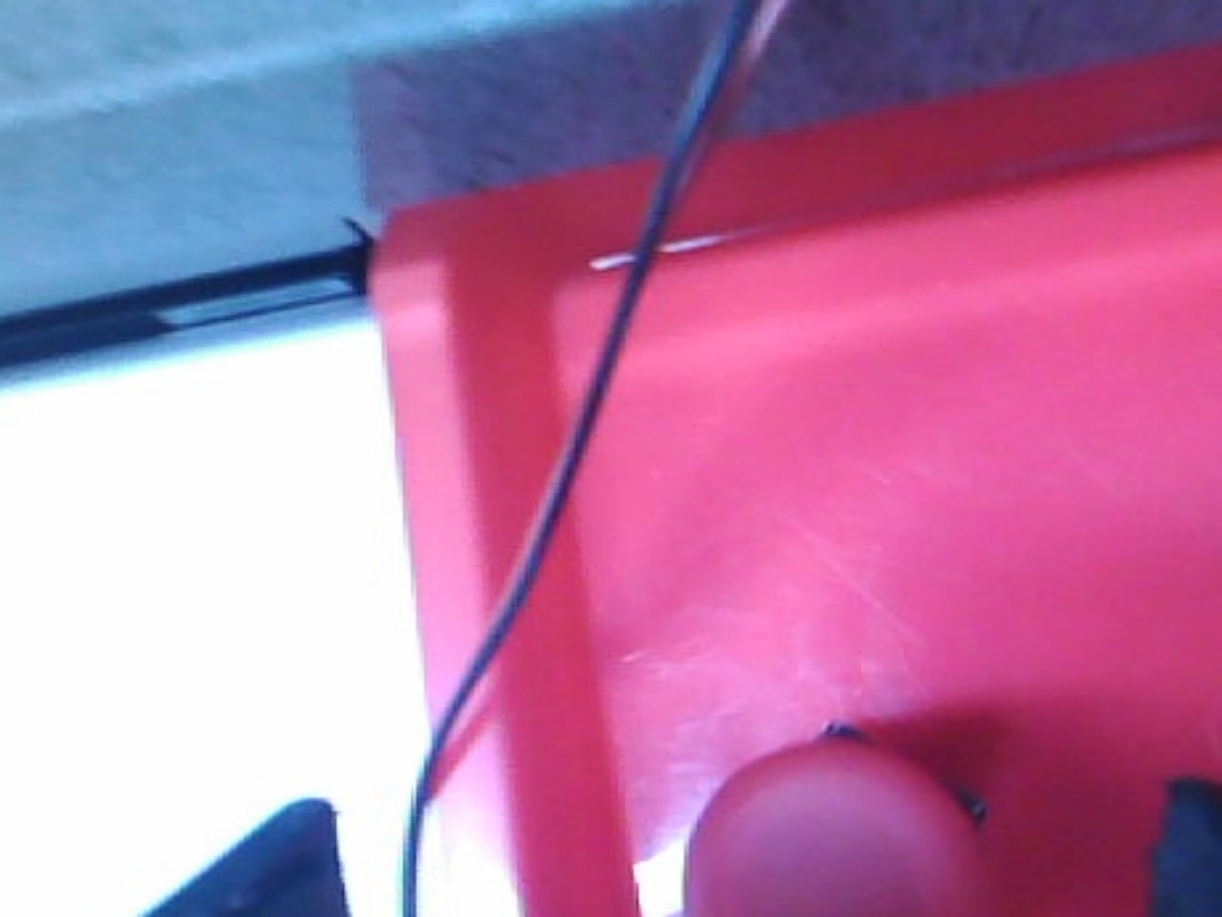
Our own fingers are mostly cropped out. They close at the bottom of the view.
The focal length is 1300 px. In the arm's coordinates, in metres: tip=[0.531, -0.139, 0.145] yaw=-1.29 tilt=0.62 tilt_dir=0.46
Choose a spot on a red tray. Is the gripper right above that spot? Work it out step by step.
Red tray: at (1053, 470)
Going straight down, the gripper lands at: (821, 886)
Gap right in the picture ≈ 0.037 m
Gap up in the picture ≈ 0.071 m
Picture right, in the arm's axes = (cos(yaw), sin(yaw)) = (cos(-1.29), sin(-1.29)) = (0.277, -0.961)
Picture up, in the arm's axes = (-sin(yaw), cos(yaw)) = (0.961, 0.277)
Move = gap right × picture right + gap up × picture up = 0.037 × (0.277, -0.961) + 0.071 × (0.961, 0.277) = (0.078, -0.016) m
Target = tip + move = (0.531, -0.139) + (0.078, -0.016) = (0.609, -0.155) m
Distance to move = √(0.078² + (-0.016)²) = 0.080 m
Lined up (within 0.02 m)? 0.080 ≥ 0.02, so no
